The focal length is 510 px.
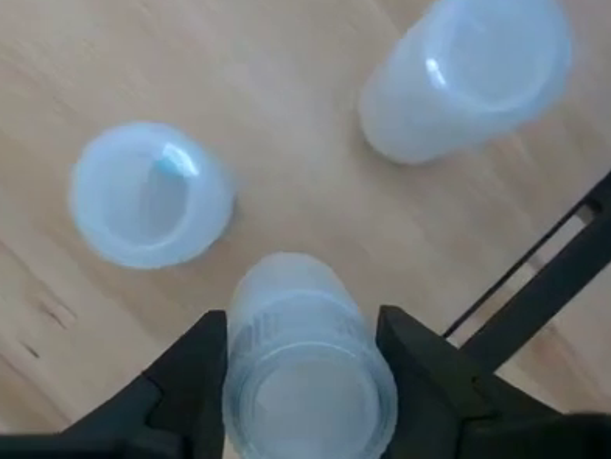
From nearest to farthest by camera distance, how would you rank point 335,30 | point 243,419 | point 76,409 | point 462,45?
point 243,419
point 462,45
point 335,30
point 76,409

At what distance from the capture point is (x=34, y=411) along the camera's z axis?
0.302 metres

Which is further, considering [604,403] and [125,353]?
[604,403]

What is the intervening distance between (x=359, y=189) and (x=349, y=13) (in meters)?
0.056

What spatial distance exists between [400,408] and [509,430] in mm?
26

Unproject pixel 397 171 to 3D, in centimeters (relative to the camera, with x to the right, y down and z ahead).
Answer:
(2.9, -1.8, 16.8)

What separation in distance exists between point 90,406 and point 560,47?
0.311 metres

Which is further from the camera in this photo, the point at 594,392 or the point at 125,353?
the point at 594,392

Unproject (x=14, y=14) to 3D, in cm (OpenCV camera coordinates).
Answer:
(-9.5, -7.0, 15.5)

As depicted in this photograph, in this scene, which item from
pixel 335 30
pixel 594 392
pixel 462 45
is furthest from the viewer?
pixel 594 392

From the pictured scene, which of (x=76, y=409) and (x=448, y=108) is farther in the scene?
(x=76, y=409)

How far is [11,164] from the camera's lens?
15.7 cm

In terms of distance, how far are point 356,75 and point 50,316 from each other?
247 mm

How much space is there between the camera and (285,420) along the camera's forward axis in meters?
0.077

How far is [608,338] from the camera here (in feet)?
1.100

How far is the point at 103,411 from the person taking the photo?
0.061 m

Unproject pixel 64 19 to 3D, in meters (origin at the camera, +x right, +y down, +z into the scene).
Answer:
(-0.078, -0.068, 0.157)

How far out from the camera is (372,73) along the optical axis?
0.166m

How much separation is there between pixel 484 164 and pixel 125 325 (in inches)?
9.17

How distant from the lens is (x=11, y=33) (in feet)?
0.510

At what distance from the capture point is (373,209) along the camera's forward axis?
0.168 meters

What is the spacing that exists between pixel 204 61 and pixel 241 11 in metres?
0.020

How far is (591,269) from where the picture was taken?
14.2 centimetres
